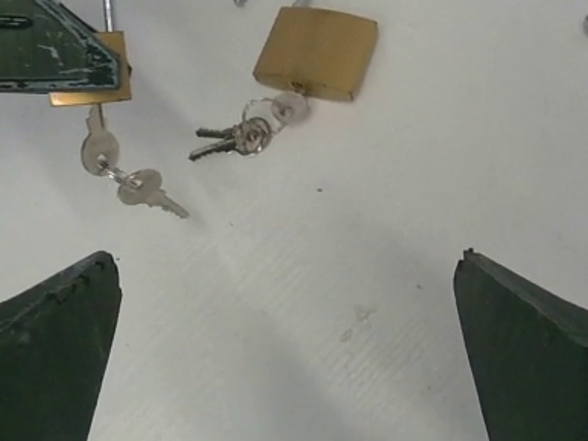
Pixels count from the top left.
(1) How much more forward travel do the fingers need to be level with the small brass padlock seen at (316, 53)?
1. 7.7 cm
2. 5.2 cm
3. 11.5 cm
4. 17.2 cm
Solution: 4. 17.2 cm
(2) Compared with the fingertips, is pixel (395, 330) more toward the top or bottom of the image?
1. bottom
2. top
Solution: 1. bottom
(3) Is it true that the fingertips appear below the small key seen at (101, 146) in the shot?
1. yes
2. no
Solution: 1. yes
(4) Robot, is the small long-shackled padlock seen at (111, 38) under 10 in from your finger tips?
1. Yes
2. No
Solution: 1. Yes
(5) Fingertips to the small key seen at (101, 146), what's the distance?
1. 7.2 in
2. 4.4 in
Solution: 2. 4.4 in
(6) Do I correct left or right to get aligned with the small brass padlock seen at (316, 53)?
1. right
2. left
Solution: 1. right
